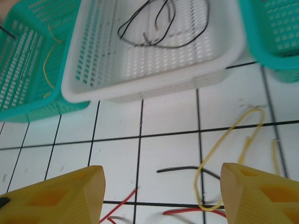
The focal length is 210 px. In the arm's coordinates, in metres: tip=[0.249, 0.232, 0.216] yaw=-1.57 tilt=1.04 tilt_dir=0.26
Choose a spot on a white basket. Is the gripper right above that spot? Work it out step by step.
White basket: at (146, 84)
Spot straight below the gripper: (230, 202)
Offset right in the picture ≈ -0.060 m
Offset up in the picture ≈ 0.126 m
Picture right, in the arm's axes = (cos(yaw), sin(yaw)) = (cos(-1.57), sin(-1.57)) = (0.001, -1.000)
Picture up, in the arm's axes = (-sin(yaw), cos(yaw)) = (1.000, 0.001)
Move = offset right × picture right + offset up × picture up = -0.060 × (0.001, -1.000) + 0.126 × (1.000, 0.001) = (0.126, 0.060) m
New position = tip + move = (0.249, 0.232) + (0.126, 0.060) = (0.375, 0.292) m
Distance to move = √(0.126² + 0.060²) = 0.140 m
Lined up (within 0.02 m)? 0.140 ≥ 0.02, so no
